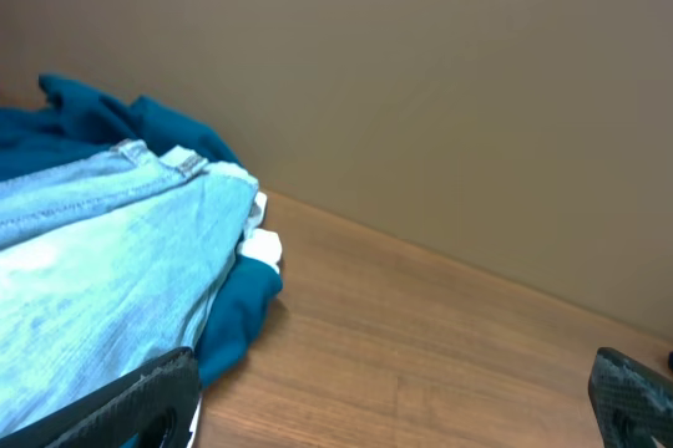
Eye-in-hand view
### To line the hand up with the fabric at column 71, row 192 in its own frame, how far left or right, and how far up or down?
31.2 cm to the left / 6.8 cm down.

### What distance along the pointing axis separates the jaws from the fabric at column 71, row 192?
28.5 cm.

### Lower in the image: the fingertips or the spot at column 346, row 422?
The spot at column 346, row 422.

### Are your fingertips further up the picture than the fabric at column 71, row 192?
No.

